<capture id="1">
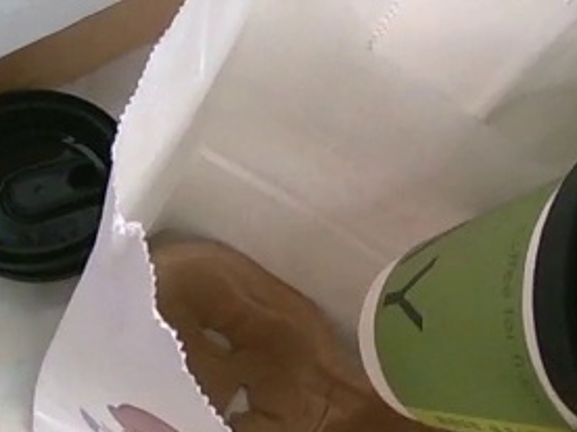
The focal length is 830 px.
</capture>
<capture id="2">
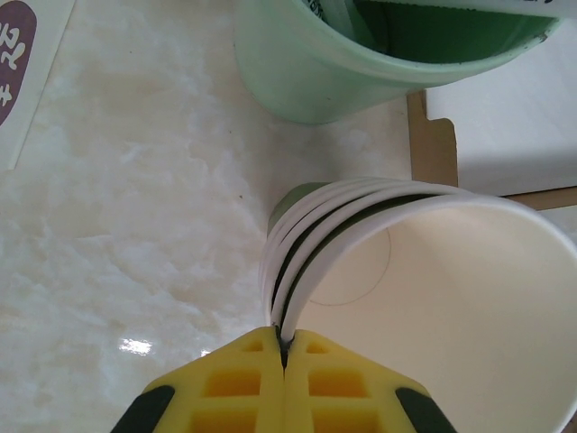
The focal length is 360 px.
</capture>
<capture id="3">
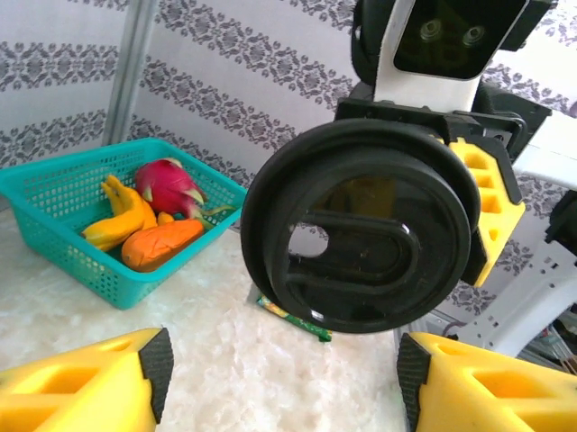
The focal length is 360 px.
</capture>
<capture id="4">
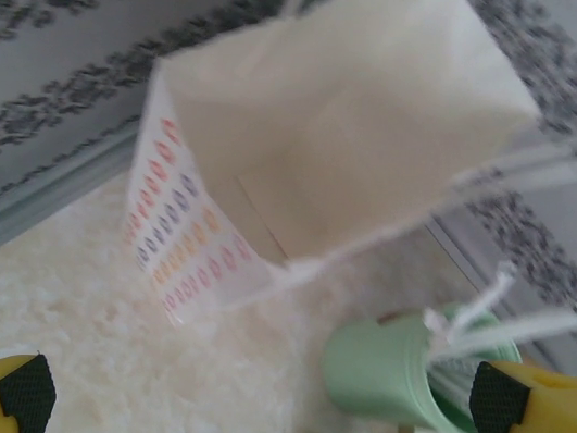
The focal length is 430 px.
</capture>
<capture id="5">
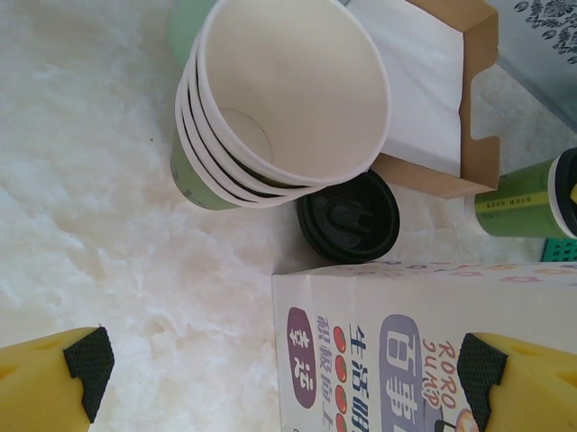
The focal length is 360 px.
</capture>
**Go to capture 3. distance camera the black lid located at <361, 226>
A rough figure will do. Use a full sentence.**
In camera coordinates, the black lid located at <361, 226> has a depth of 121 mm.

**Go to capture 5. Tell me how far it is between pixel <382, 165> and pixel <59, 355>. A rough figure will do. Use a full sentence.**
distance from pixel <382, 165> to pixel <59, 355> is roughly 288 mm

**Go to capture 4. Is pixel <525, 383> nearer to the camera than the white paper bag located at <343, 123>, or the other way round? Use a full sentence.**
Out of the white paper bag located at <343, 123> and pixel <525, 383>, closest to the camera is pixel <525, 383>.

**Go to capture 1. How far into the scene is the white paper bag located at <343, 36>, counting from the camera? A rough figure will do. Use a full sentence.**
The camera is separated from the white paper bag located at <343, 36> by 237 mm.

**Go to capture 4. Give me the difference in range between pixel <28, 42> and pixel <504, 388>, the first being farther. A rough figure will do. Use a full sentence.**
The offset in depth of pixel <28, 42> relative to pixel <504, 388> is 183 mm.

